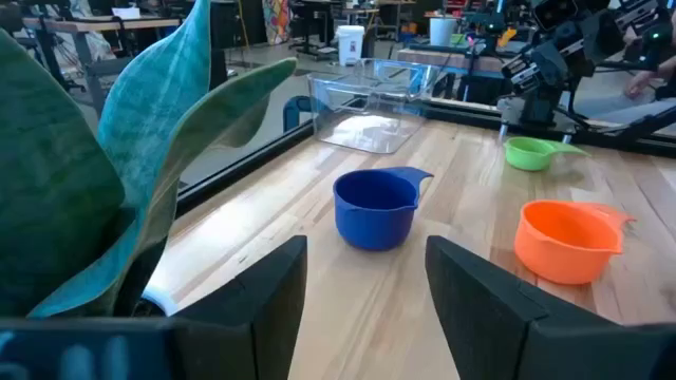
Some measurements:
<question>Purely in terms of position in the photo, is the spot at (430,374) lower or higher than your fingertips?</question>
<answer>lower</answer>
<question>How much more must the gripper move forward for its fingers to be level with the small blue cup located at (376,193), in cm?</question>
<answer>25.6</answer>
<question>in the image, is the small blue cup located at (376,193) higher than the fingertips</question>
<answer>yes</answer>
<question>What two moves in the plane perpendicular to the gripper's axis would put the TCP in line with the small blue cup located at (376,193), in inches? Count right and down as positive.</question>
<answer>[1.1, 2.9]</answer>
